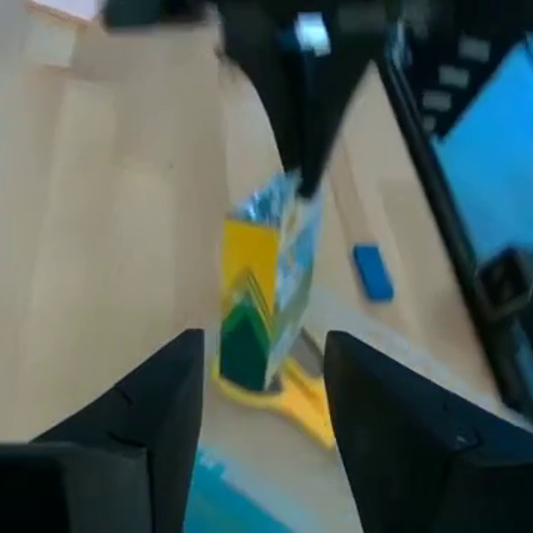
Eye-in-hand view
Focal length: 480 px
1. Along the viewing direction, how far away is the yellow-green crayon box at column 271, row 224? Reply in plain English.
21.3 cm, roughly.
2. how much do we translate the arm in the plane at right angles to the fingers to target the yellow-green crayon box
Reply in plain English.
Go 1.2 cm to the right and 0.2 cm up.
